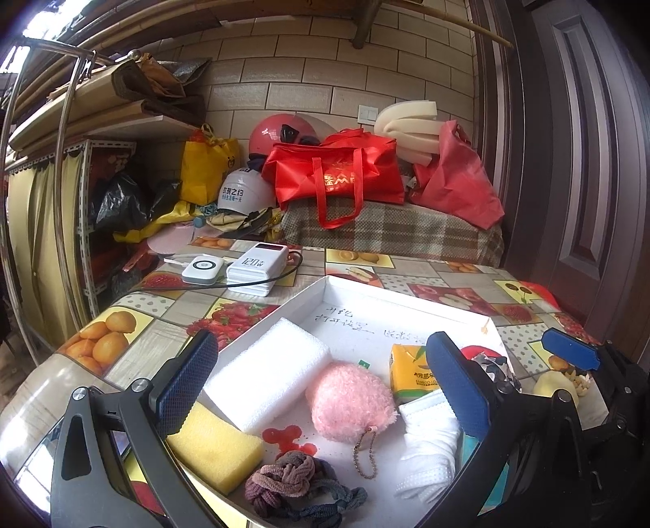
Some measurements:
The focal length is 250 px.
- Give the 3D distance separating the fruit-print table stand red bags at x=337, y=171 and the plaid-covered bench at x=390, y=232. Roughly is fine.
- Straight line: 24 cm.
- Guess how far the pink fluffy ball at x=349, y=402 is from the lens. Roughly is fine.
- The camera is 15 cm from the pink fluffy ball at x=349, y=402.
- How far away from the viewer does the fruit-print table stand red bags at x=337, y=171 sit? Roughly is fine.
- Close to 67 cm.
- depth from camera for the spot at x=177, y=292
Roughly is fine.
- It's roughly 33 cm from the lens.
- How far is the white glove at x=431, y=447 from where the picture was taken? Roughly is fine.
- Its depth is about 12 cm.
